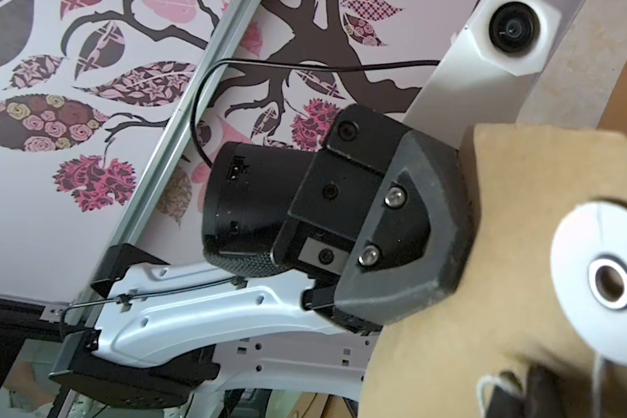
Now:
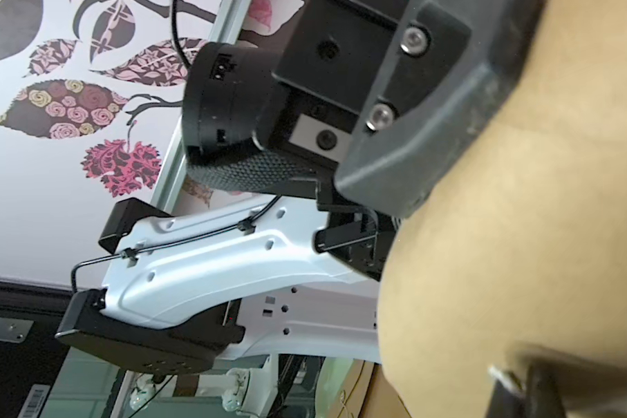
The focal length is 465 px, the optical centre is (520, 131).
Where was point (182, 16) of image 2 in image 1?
[174, 41]
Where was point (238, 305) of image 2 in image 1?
[217, 345]
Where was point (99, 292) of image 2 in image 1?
[93, 334]
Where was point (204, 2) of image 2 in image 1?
[197, 29]
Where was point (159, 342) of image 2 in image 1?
[141, 380]
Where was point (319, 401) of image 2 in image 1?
out of view
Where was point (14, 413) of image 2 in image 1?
out of view
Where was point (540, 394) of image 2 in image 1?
on the gripper
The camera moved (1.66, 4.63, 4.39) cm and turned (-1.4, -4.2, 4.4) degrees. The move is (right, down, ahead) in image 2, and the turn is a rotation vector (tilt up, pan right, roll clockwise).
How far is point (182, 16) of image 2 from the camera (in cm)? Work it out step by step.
Same point in image 1: (174, 41)
Lens distortion: small, but non-square pixels can throw off triangulation
Depth ≈ 60.6 cm
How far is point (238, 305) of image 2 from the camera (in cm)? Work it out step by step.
Same point in image 1: (217, 345)
Lens distortion: small, but non-square pixels can throw off triangulation
Depth ≈ 38.6 cm
